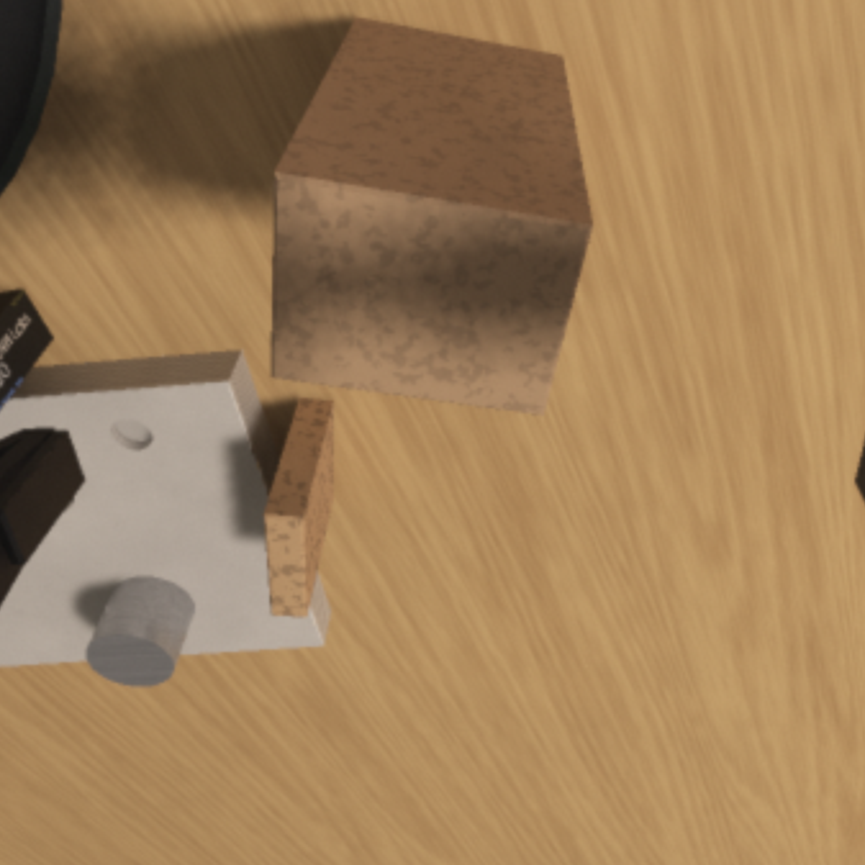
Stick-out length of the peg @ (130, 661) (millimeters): 26 millimeters
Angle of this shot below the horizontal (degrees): 50 deg
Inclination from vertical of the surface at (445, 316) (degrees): 90 deg
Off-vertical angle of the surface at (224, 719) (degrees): 90 deg
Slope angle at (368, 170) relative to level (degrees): 90 deg
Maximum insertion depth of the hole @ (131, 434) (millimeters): 4 millimeters
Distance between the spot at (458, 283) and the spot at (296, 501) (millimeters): 122 millimeters
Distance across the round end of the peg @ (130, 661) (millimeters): 30 millimeters
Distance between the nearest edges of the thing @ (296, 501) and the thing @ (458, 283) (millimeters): 80 millimeters
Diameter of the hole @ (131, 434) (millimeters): 13 millimeters
